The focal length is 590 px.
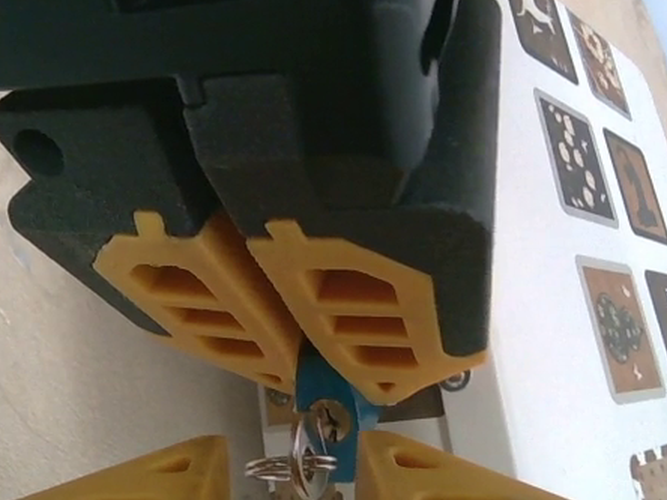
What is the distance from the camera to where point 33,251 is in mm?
173

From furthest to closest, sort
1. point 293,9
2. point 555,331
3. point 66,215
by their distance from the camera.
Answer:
point 555,331
point 66,215
point 293,9

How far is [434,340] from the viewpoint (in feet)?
0.259

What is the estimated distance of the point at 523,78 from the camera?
0.604ft

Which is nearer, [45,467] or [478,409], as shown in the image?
[478,409]

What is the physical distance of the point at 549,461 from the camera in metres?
0.133

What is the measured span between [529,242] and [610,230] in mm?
56

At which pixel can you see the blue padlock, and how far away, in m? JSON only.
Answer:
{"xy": [334, 386], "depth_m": 0.101}

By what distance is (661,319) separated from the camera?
20.7 cm

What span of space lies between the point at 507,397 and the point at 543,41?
131 mm

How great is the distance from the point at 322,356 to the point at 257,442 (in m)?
0.114

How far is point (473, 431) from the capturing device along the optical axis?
4.95 inches

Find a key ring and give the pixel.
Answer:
(271, 467)

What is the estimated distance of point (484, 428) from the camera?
0.411ft

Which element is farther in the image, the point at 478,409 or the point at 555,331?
the point at 555,331

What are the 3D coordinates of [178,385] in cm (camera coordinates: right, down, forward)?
(-5.1, 4.4, 19.0)

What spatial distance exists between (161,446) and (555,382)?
0.116 meters

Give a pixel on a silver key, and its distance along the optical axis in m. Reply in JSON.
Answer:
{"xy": [305, 458], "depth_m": 0.103}

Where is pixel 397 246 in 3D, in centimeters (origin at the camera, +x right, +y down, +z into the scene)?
(0.6, 0.0, 6.1)

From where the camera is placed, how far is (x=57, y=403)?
0.166m
